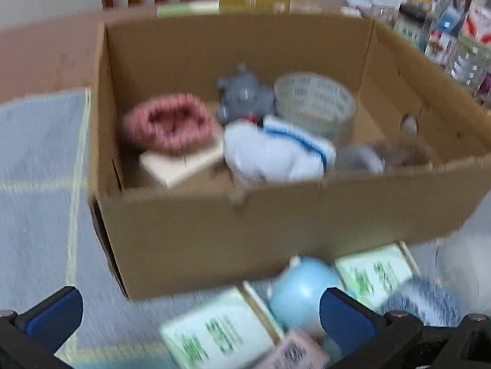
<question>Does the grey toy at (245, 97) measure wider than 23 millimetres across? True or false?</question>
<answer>true</answer>
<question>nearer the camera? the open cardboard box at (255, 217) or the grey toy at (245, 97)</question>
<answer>the open cardboard box</answer>
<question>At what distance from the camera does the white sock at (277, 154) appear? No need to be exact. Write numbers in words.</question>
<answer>two hundred seventy-two millimetres</answer>
